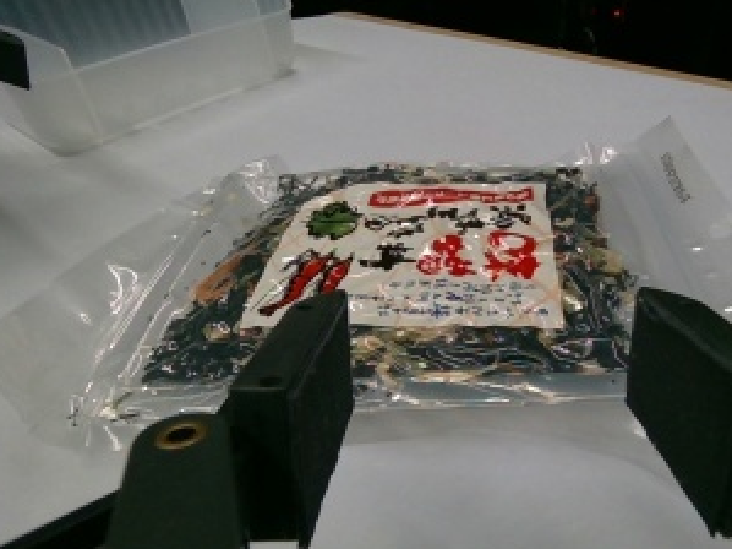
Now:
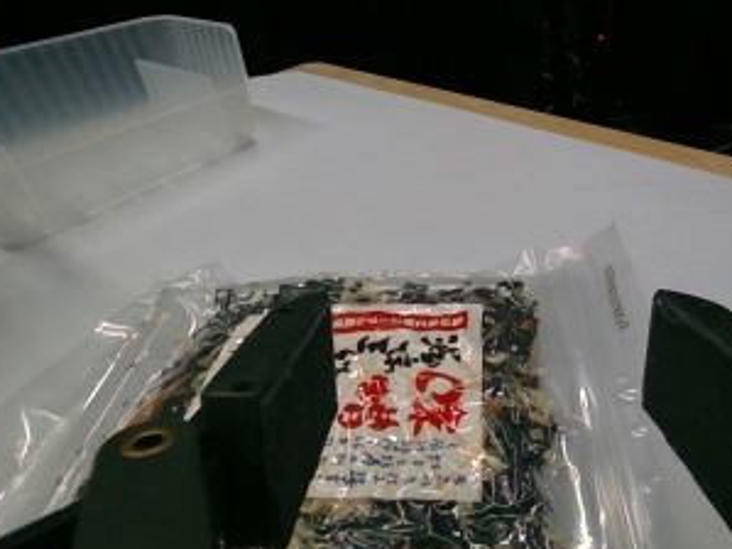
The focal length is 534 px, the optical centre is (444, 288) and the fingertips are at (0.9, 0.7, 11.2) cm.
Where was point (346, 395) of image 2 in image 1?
[421, 250]
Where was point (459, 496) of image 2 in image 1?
[542, 324]
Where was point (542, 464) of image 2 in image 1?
[618, 301]
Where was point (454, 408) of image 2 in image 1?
[528, 259]
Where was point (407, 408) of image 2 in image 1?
[482, 260]
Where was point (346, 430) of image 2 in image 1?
[426, 275]
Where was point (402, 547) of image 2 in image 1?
[492, 362]
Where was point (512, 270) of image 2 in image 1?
[568, 161]
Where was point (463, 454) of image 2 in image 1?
[542, 293]
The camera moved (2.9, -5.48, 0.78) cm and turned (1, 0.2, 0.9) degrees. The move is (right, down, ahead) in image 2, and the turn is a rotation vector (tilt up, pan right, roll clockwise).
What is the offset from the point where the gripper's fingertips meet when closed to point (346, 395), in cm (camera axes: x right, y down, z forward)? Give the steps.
Match in image 1: (421, 250)
Lens distortion: small
With the camera's turn undone = (421, 250) rotated by (-1, -0.2, -0.9) degrees = (419, 260)
Disparity in y = 260 - 395 = -135 px
Pixels from centre = 260 - 288 = -28 px
Depth = (focal length * move down - pixels from centre * move ahead) / disparity = (534 * (-5.48) - (-28) * 0.78) / (-135) = (-2926.32 - (-21.84)) / (-135) = -2904.48 / (-135) = 21.5 cm
Right of the camera = (x - centre x) * depth / focal length = (346 - 444) * 21.5 / 534 = -3.9 cm
Down from the camera = (y - centre y) * depth / focal length = (395 - 288) * 21.5 / 534 = 4.3 cm
From the fingertips = (right, down, depth) - fingertips = (-3.9, 4.3, 21.5) - (0.9, 0.7, 11.2) = (-4.8, 3.6, 10.3) cm
Would closing now pinch that exact spot? no
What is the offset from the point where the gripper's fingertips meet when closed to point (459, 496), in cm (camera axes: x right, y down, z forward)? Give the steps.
Match in image 1: (542, 324)
Lens distortion: small
With the camera's turn undone = (542, 324) rotated by (-1, -0.2, -0.9) degrees = (541, 332)
Disparity in y = 332 - 496 = -164 px
Pixels from centre = 332 - 288 = 44 px
Depth = (focal length * move down - pixels from centre * move ahead) / disparity = (534 * (-5.48) - 44 * 0.78) / (-164) = (-2926.32 - 34.32) / (-164) = -2960.64 / (-164) = 18.1 cm
Right of the camera = (x - centre x) * depth / focal length = (459 - 444) * 18.1 / 534 = 0.5 cm
Down from the camera = (y - centre y) * depth / focal length = (496 - 288) * 18.1 / 534 = 7.1 cm
From the fingertips = (right, down, depth) - fingertips = (0.5, 7.1, 18.1) - (0.9, 0.7, 11.2) = (-0.4, 6.4, 6.9) cm
Would closing now pinch that exact spot? no
